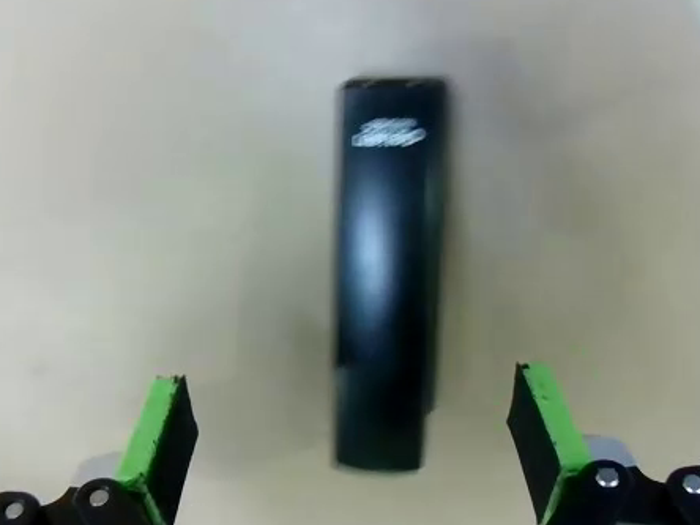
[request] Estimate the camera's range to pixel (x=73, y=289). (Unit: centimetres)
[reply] I'd say 22.6 centimetres.
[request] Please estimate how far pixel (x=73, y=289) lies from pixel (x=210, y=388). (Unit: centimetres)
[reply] About 7.3 centimetres.
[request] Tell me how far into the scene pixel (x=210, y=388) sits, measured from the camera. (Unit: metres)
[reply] Roughly 0.230 metres.
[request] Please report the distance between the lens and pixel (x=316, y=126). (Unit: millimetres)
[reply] It's about 190 millimetres away.
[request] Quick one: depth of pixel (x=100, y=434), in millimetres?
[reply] Looks like 250 millimetres.
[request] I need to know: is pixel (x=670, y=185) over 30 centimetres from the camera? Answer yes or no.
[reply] No.
